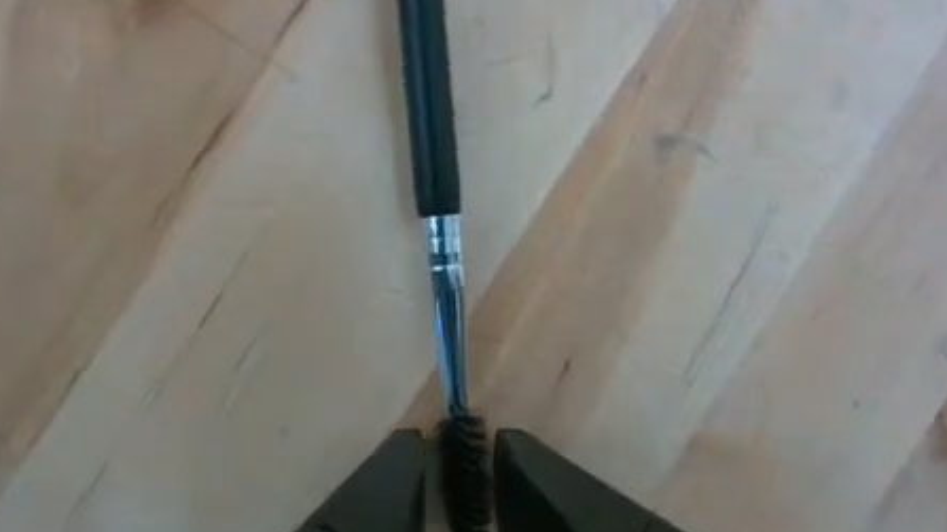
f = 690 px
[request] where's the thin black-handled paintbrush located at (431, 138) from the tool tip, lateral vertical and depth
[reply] 5 mm to the left, 48 mm up, 7 mm forward
